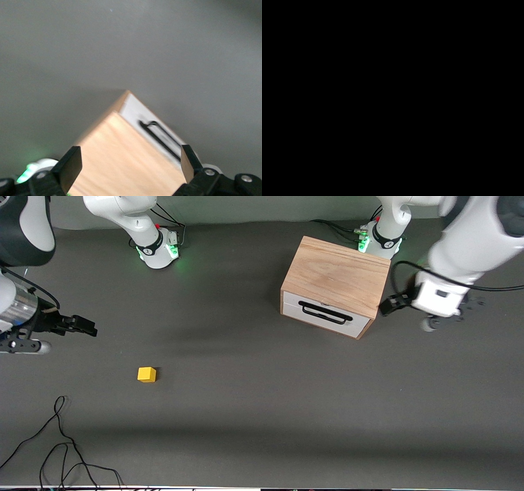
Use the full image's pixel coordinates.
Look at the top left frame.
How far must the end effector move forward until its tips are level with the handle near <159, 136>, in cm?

It's 27.9 centimetres.

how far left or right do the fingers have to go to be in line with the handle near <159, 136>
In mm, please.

53 millimetres right or so.

